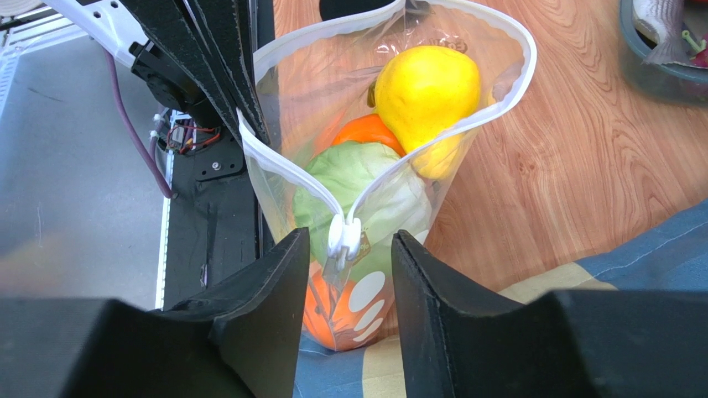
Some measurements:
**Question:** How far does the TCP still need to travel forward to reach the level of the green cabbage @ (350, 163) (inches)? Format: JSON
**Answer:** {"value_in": 3.1}

